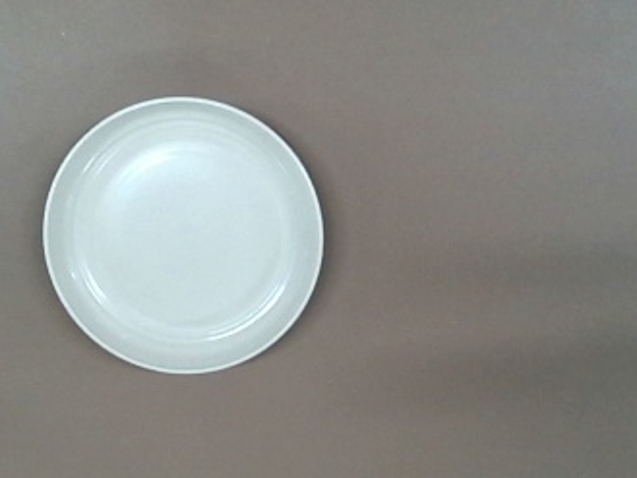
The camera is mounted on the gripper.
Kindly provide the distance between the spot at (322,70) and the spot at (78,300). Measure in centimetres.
24.2 cm

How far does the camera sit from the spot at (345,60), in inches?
21.1 in

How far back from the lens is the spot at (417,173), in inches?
21.7 in

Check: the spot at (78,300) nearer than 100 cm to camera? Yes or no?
yes

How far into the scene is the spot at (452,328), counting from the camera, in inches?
22.4 in

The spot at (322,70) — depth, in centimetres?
53.7 cm

